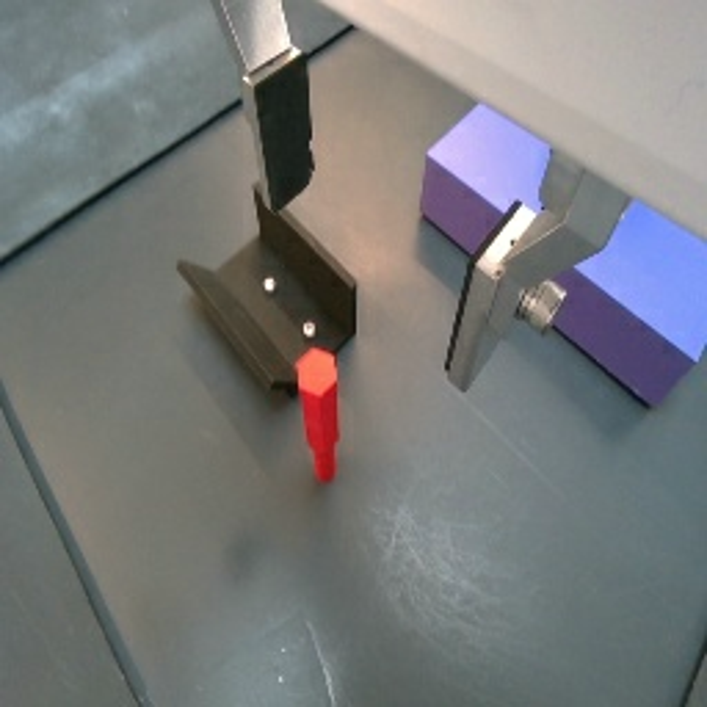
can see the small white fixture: Nope.
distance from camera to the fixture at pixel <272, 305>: 0.360 meters.
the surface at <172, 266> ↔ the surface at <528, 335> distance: 0.313 meters.
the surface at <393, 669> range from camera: 0.253 meters.
